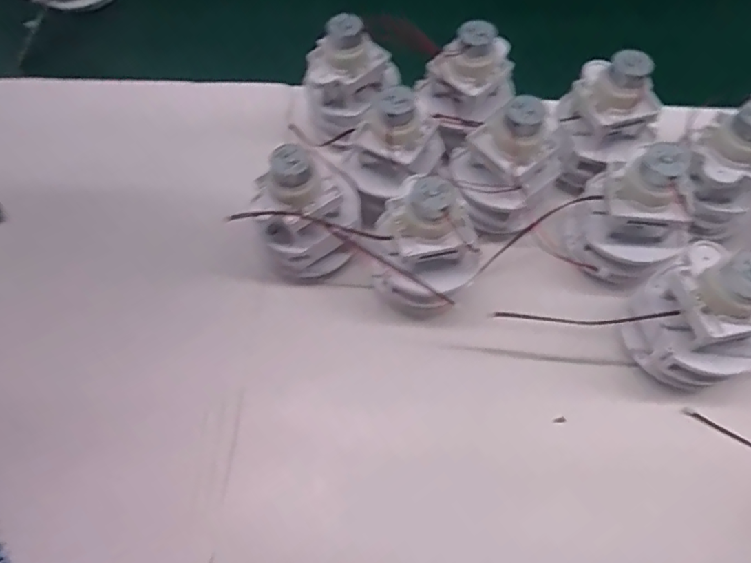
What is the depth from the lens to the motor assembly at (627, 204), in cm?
31.4
